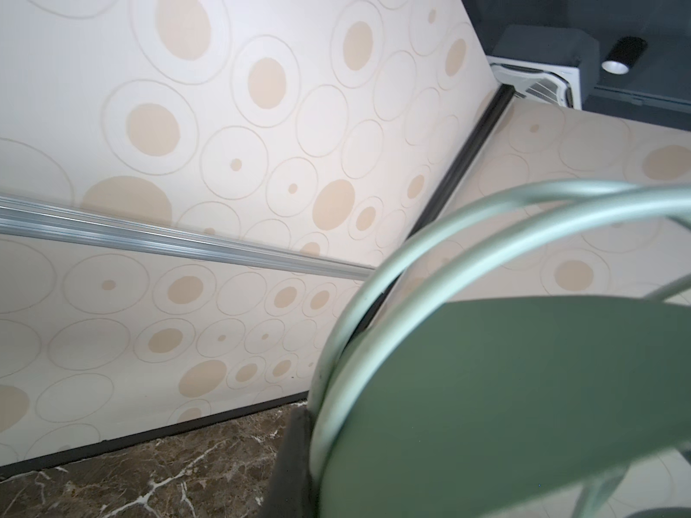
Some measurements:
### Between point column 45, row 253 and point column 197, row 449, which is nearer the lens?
Point column 45, row 253 is the nearer one.

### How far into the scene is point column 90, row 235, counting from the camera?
Its depth is about 12.4 in.

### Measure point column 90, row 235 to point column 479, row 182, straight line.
I get 30.9 in.

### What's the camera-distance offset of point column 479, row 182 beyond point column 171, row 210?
Point column 479, row 182 sits 14.4 in further back.

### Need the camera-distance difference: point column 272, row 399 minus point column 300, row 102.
Roughly 15.3 in.

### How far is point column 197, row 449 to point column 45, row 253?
Approximately 18.4 in.

